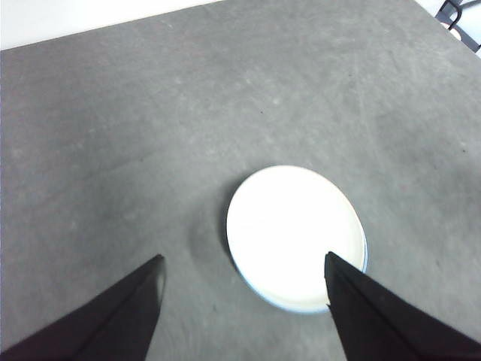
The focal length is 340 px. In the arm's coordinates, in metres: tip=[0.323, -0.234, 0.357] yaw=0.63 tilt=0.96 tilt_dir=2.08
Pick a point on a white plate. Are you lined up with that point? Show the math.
White plate: pixel (289, 217)
Spot straight below the gripper: below the image
Offset right in the image ~ 0.116 m
Offset up in the image ~ 0.191 m
Image right, in the arm's axes = (cos(yaw), sin(yaw)) = (cos(0.63), sin(0.63)) = (0.808, 0.589)
Image up, in the arm's axes = (-sin(yaw), cos(yaw)) = (-0.589, 0.808)
Move = offset right * image right + offset up * image up = 0.116 * (0.808, 0.589) + 0.191 * (-0.589, 0.808) = (-0.019, 0.223) m
New position = tip + move = (0.323, -0.234) + (-0.019, 0.223) = (0.304, -0.011) m
Length of the move = sqrt((-0.019)**2 + 0.223**2) = 0.224 m
Lined up (within 0.02 m)? 0.224 >= 0.02, so no
